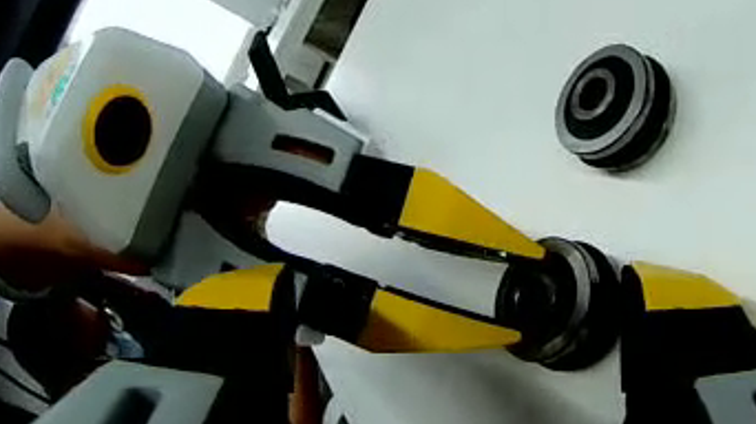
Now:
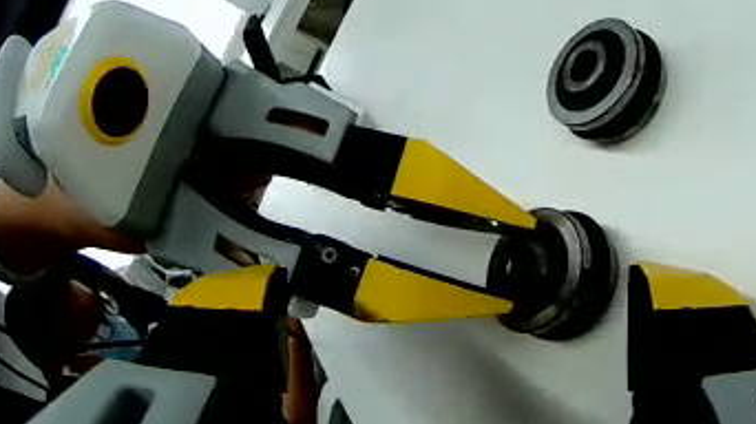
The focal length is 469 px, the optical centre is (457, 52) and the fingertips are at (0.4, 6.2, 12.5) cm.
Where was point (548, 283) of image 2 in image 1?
[556, 312]
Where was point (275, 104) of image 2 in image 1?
[279, 131]
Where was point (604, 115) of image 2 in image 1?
[614, 144]
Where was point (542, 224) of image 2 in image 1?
[550, 253]
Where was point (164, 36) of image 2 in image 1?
[167, 63]
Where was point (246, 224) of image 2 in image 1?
[252, 252]
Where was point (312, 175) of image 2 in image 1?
[319, 202]
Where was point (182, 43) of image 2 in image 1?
[185, 70]
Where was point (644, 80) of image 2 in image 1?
[653, 108]
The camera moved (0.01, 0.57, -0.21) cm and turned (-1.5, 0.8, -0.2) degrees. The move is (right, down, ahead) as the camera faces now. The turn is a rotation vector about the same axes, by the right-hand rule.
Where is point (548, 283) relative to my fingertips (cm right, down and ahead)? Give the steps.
In image 1: (556, 312)
Lens distortion: too large to triangulate
Depth ~ 12.3 cm
Right of the camera ~ 2.6 cm
Down from the camera ~ 6.7 cm
Offset = (right, down, depth) - fingertips = (2.6, 6.7, 12.3) - (0.4, 6.2, 12.5) = (2.2, 0.5, -0.2) cm
Between the fingers? maybe
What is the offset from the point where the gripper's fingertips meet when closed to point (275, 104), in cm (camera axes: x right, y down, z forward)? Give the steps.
In image 1: (279, 131)
Lens distortion: too large to triangulate
Depth ~ 15.8 cm
Right of the camera ~ -6.5 cm
Down from the camera ~ 1.9 cm
Offset = (right, down, depth) - fingertips = (-6.5, 1.9, 15.8) - (0.4, 6.2, 12.5) = (-6.9, -4.3, 3.3) cm
Between the fingers? no
